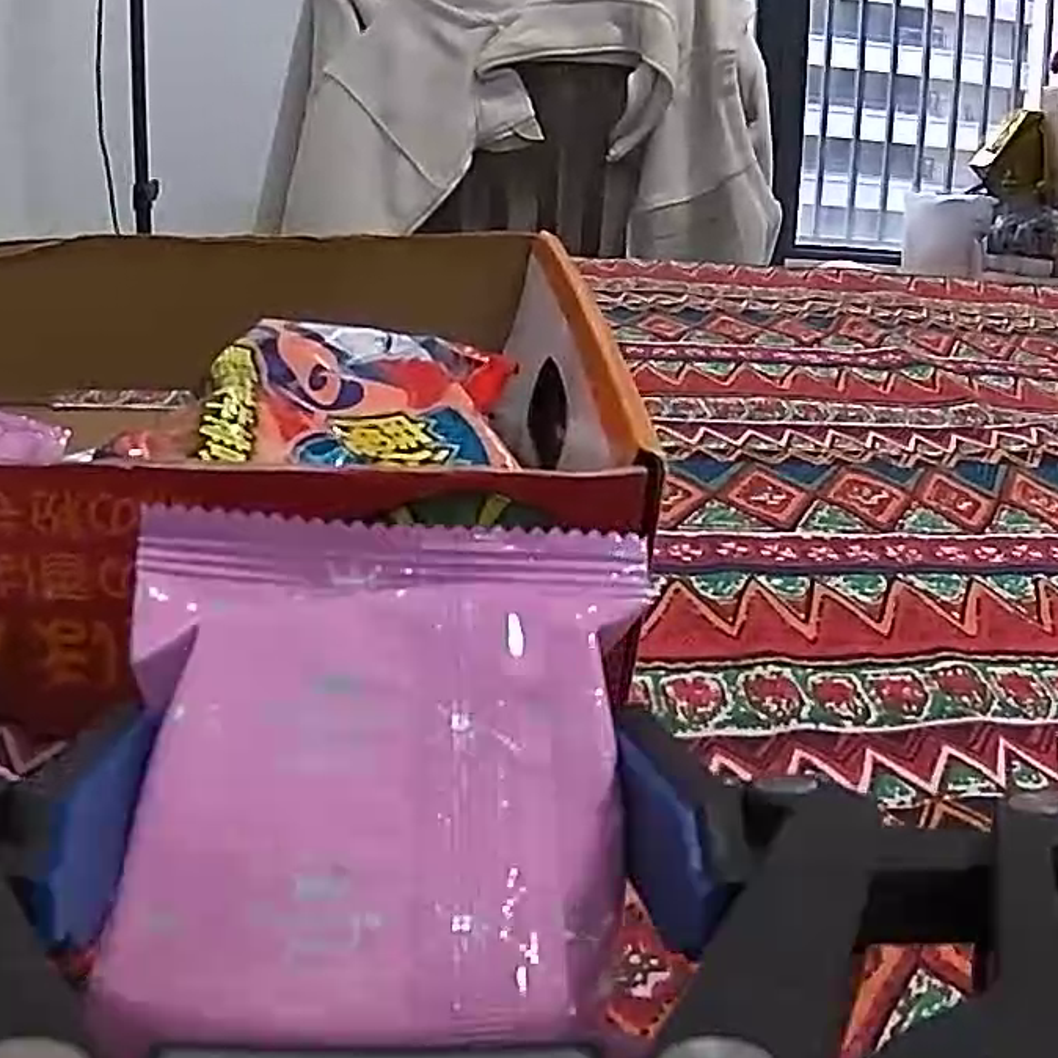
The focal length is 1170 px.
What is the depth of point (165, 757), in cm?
11.8
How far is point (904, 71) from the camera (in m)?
3.494
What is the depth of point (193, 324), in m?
0.443
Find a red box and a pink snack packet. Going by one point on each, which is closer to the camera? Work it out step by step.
Red box: pixel (0, 556), depth ≈ 23.0 cm
Pink snack packet: pixel (375, 779), depth ≈ 11.6 cm
Comparison: 11.6 < 23.0
Closer to the camera: pink snack packet
